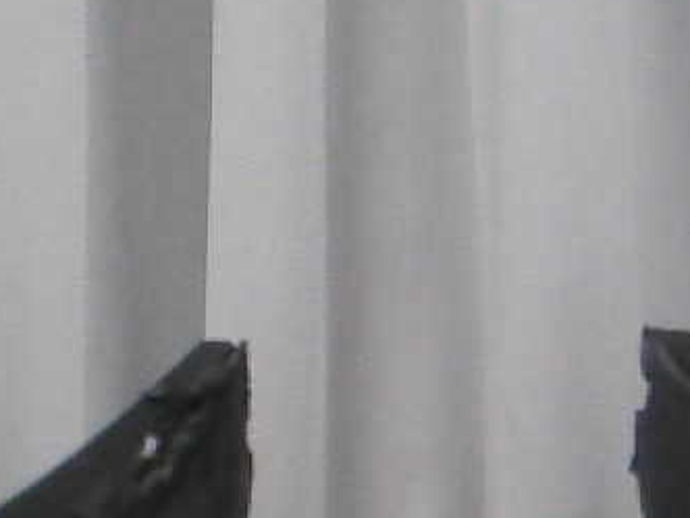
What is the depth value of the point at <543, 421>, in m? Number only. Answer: 0.622
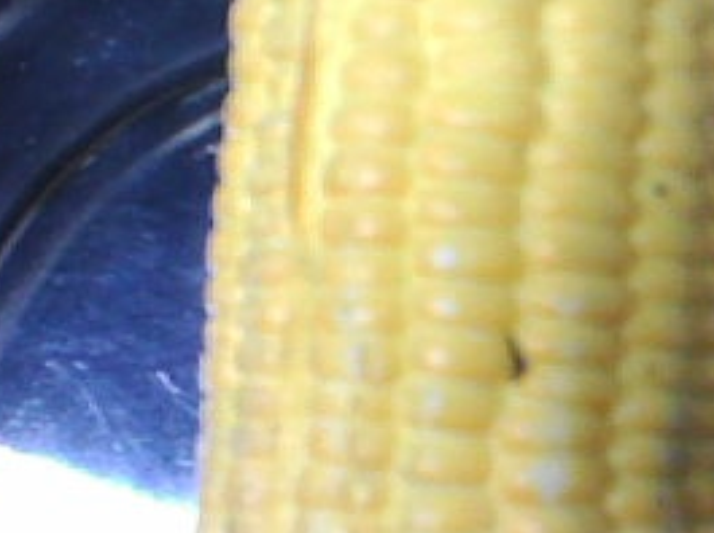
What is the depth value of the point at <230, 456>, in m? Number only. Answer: 0.099
